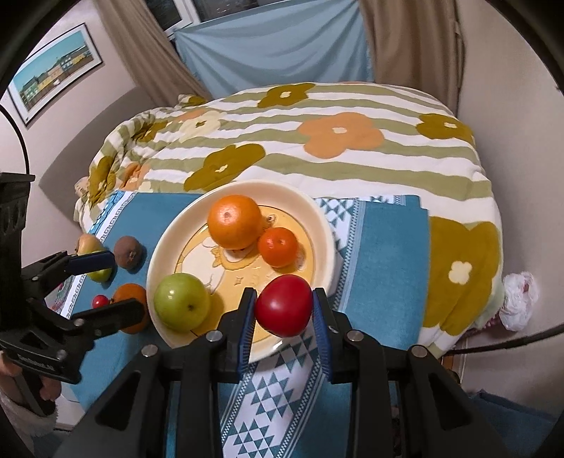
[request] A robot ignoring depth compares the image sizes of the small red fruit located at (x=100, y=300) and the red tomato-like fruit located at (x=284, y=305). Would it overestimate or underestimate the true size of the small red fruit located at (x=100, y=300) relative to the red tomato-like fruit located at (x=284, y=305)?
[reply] Underestimate
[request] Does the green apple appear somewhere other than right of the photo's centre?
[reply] Yes
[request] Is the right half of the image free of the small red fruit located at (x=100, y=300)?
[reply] Yes
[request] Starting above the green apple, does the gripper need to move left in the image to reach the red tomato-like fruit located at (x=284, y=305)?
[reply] No
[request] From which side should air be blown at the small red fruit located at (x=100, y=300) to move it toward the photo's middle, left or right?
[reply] Left
